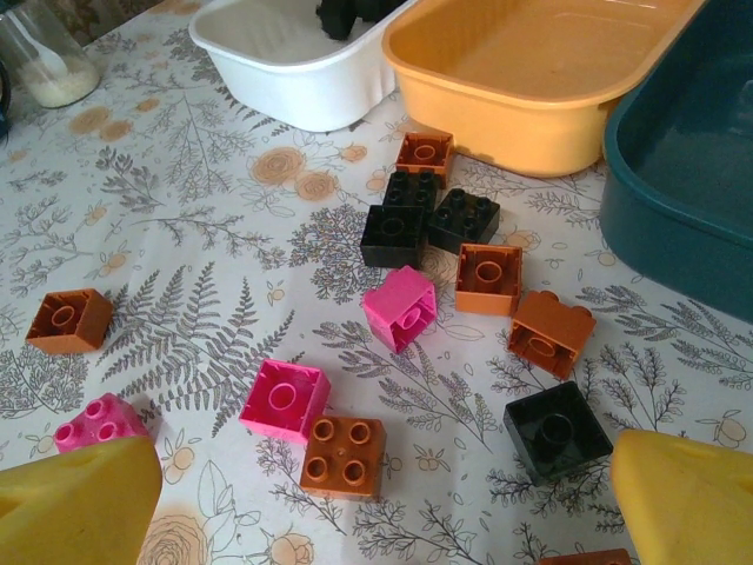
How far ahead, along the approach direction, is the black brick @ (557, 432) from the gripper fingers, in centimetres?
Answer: Something like 7cm.
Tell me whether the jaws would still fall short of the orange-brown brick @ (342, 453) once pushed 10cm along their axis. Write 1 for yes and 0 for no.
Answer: 0
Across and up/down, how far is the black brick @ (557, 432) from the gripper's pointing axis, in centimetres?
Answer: Move the gripper 7cm right and 6cm down.
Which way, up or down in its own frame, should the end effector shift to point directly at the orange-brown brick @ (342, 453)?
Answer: It's down.
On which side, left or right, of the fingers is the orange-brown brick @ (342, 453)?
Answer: Left, no doubt.
